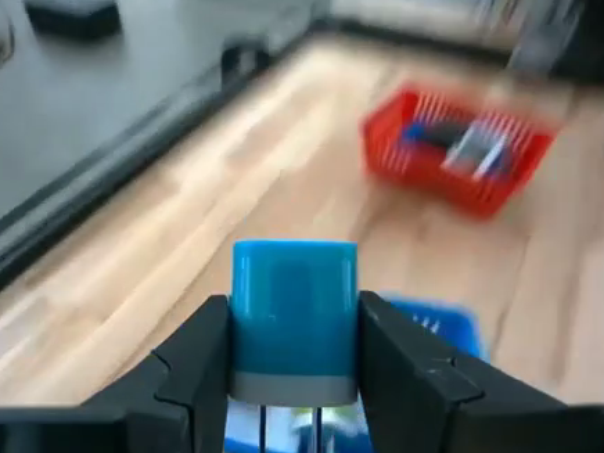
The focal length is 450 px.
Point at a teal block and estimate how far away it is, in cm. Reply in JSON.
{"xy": [291, 320], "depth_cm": 9.0}
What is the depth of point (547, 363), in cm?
31.2
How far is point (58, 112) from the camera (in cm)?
217.0
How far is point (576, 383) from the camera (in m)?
0.302
